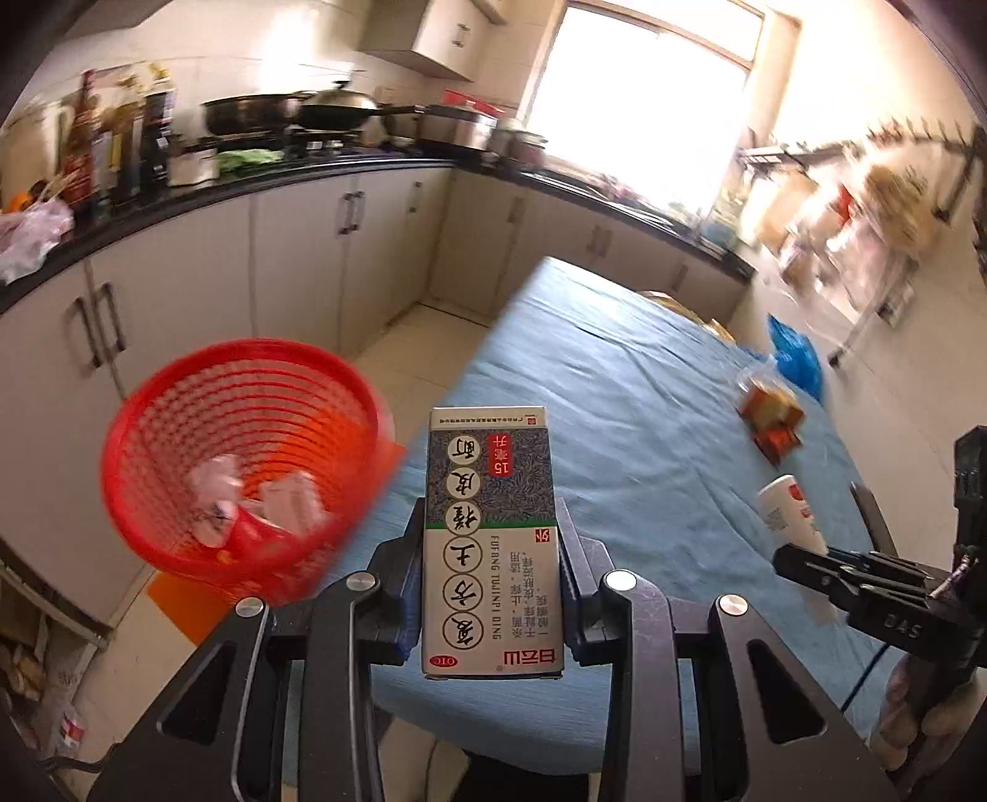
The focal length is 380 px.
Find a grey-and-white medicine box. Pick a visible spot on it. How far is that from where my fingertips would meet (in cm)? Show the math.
Where the fingertips would meet: at (489, 508), depth ≈ 13.1 cm
Grey-and-white medicine box: at (492, 537), depth ≈ 9.6 cm
Forward = object depth - fingertip depth = 9.6 - 13.1 = -3.5 cm
Right of the fingertips ≈ 0.1 cm
Down from the fingertips ≈ -0.1 cm
Total distance = √(forward² + right² + down²) = √((-3.5)² + 0.1² + (-0.1)²) = 3.5 cm
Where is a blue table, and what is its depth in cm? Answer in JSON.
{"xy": [617, 420], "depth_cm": 32.7}
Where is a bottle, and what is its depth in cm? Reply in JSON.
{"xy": [787, 512], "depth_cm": 15.9}
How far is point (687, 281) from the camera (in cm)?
145.7
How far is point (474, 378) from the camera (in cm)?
30.9
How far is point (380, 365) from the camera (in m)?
1.439
